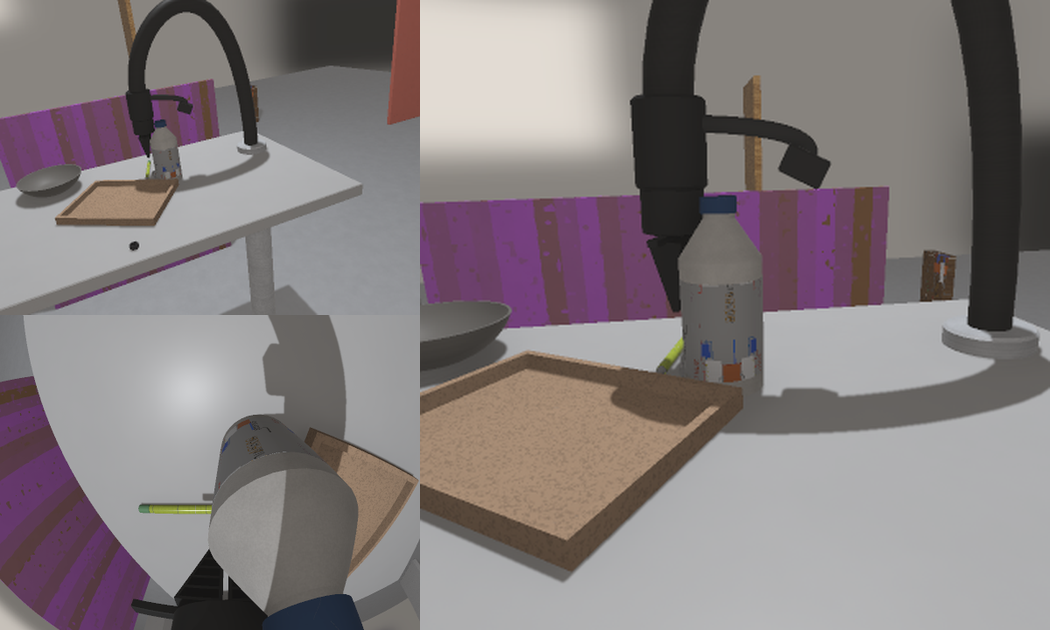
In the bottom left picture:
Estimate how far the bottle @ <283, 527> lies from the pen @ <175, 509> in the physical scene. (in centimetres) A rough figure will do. 16 centimetres
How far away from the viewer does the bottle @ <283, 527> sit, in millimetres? 53 millimetres
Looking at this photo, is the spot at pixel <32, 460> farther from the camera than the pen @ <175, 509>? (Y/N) Y
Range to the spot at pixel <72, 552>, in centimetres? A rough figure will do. 42 centimetres
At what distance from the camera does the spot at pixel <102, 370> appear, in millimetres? 154 millimetres
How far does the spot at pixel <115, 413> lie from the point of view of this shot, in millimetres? 173 millimetres
